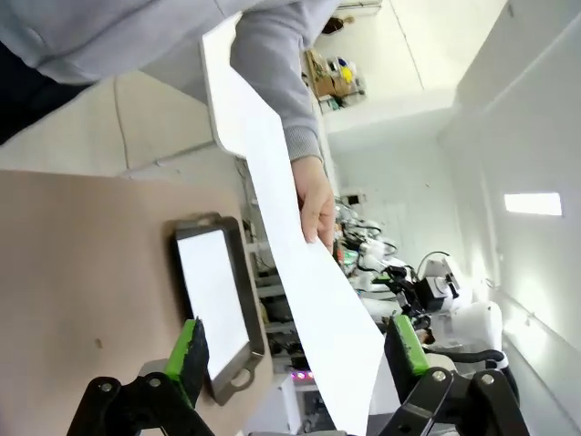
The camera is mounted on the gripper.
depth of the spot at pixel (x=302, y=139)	403 mm.
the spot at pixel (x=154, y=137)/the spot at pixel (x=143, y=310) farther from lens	The spot at pixel (x=154, y=137).
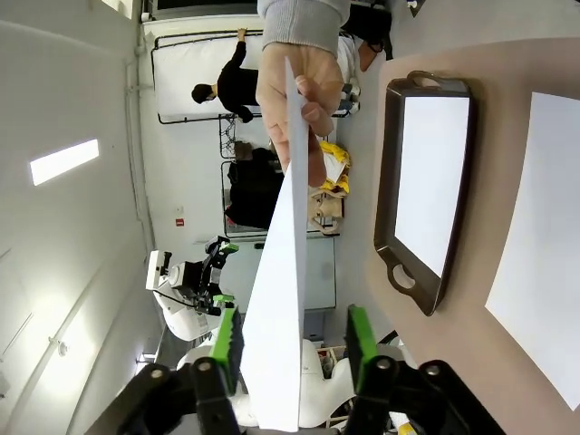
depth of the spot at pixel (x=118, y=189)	3343 mm.
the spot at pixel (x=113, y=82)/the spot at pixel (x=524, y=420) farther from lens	The spot at pixel (x=113, y=82).
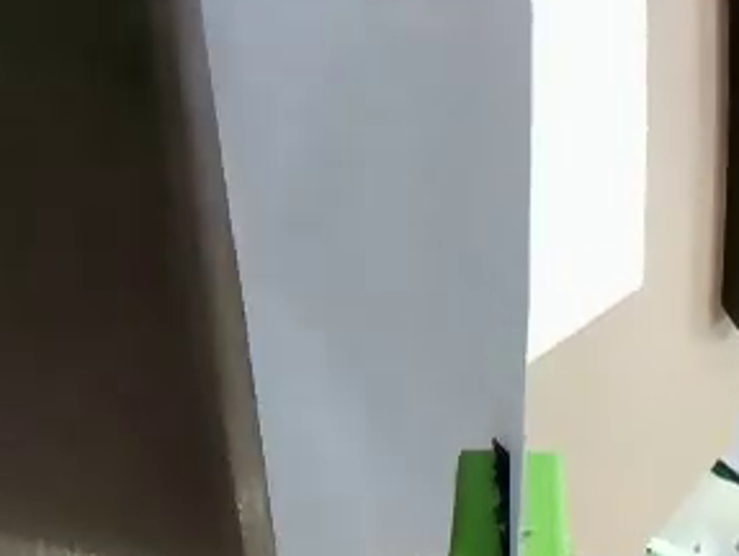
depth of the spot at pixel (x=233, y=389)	322 mm.
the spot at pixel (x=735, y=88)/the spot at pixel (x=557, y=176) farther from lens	The spot at pixel (x=735, y=88).
